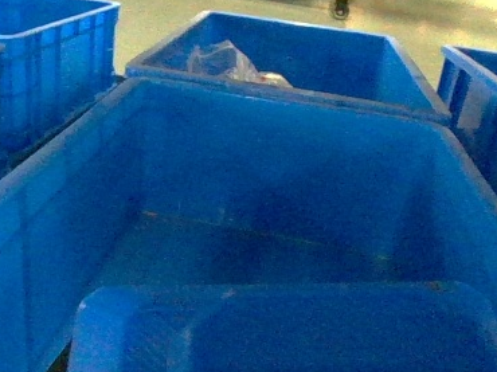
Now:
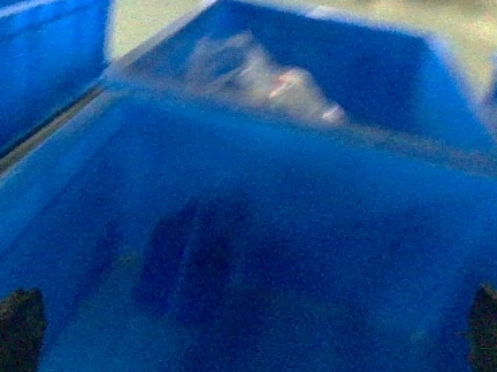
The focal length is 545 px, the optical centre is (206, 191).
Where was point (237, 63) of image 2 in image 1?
[225, 66]
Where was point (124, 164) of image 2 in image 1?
[145, 134]
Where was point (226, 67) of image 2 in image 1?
[216, 70]
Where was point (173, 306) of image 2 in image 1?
[189, 242]
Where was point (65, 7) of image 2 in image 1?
[81, 26]
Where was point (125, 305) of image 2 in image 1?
[151, 242]
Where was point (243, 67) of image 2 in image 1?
[231, 69]
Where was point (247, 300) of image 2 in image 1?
[246, 236]
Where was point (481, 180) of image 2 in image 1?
[414, 126]
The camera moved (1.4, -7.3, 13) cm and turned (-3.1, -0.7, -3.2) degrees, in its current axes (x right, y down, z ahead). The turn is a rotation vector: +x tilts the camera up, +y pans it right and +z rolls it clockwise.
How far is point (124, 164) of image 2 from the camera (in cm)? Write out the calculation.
In image 1: (145, 134)
Lens distortion: small
With the camera's turn undone = (145, 134) rotated by (3.1, 0.7, 3.2) degrees = (155, 101)
Parallax in y = 101 − 164 = -63 px
Pixels from centre = 101 − 191 = -90 px
Depth = (focal length × move down − pixels from centre × move ahead) ÷ parallax = (545 × (-7.3) − (-90) × 13) ÷ (-63) = (-3978.5 − (-1170)) ÷ (-63) = -2808.5 ÷ (-63) = 44.6 cm
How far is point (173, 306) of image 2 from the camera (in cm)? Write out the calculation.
In image 1: (189, 242)
Lens distortion: small
With the camera's turn undone = (189, 242) rotated by (3.1, 0.7, 3.2) degrees = (194, 212)
Parallax in y = 212 − 306 = -94 px
Pixels from centre = 212 − 191 = 21 px
Depth = (focal length × move down − pixels from centre × move ahead) ÷ parallax = (545 × (-7.3) − 21 × 13) ÷ (-94) = (-3978.5 − 273) ÷ (-94) = -4251.5 ÷ (-94) = 45.2 cm
